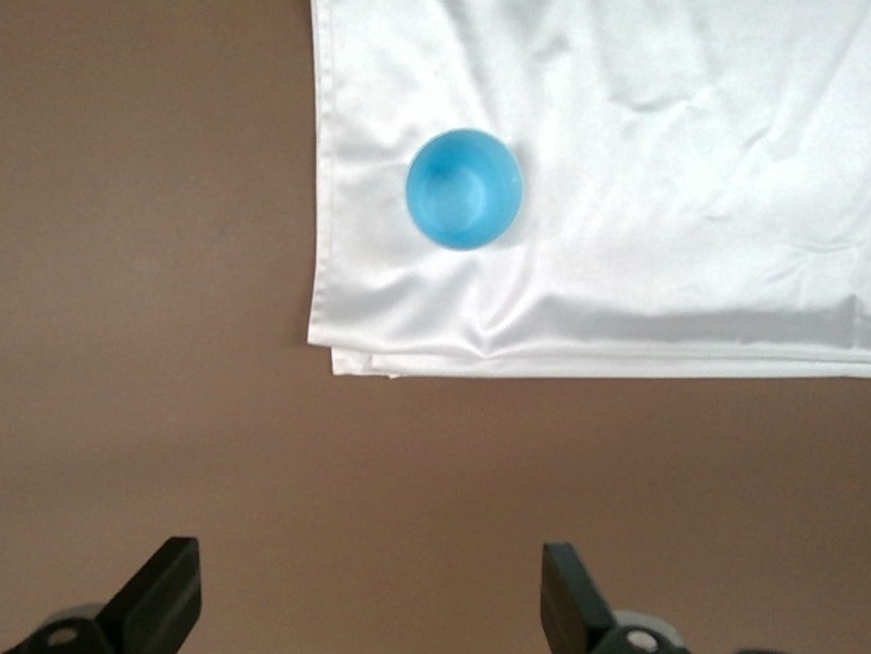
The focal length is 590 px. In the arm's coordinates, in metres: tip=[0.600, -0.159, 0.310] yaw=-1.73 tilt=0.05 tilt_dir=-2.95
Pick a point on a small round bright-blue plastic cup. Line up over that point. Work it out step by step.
Small round bright-blue plastic cup: at (466, 190)
Where the gripper would land: (389, 374)
Gap right in the picture: about 0.062 m
Gap up in the picture: about 0.142 m
Picture right, in the arm's axes = (cos(yaw), sin(yaw)) = (cos(-1.73), sin(-1.73)) = (-0.159, -0.987)
Picture up, in the arm's axes = (-sin(yaw), cos(yaw)) = (0.987, -0.159)
Move = gap right * picture right + gap up * picture up = 0.062 * (-0.159, -0.987) + 0.142 * (0.987, -0.159) = (0.130, -0.084) m
New position = tip + move = (0.600, -0.159) + (0.130, -0.084) = (0.730, -0.243) m
Length of the move = sqrt(0.130^2 + (-0.084)^2) = 0.155 m
Lined up already (within 0.02 m)? 0.155 >= 0.02, so no
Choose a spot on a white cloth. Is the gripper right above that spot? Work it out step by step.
White cloth: at (693, 124)
Where the gripper would land: (389, 374)
Gap right in the picture: about 0.238 m
Gap up in the picture: about 0.189 m
Picture right, in the arm's axes = (cos(yaw), sin(yaw)) = (cos(-1.73), sin(-1.73)) = (-0.159, -0.987)
Picture up, in the arm's axes = (-sin(yaw), cos(yaw)) = (0.987, -0.159)
Move = gap right * picture right + gap up * picture up = 0.238 * (-0.159, -0.987) + 0.189 * (0.987, -0.159) = (0.149, -0.265) m
New position = tip + move = (0.600, -0.159) + (0.149, -0.265) = (0.749, -0.424) m
Length of the move = sqrt(0.149^2 + (-0.265)^2) = 0.304 m
Lined up (within 0.02 m)? 0.304 >= 0.02, so no
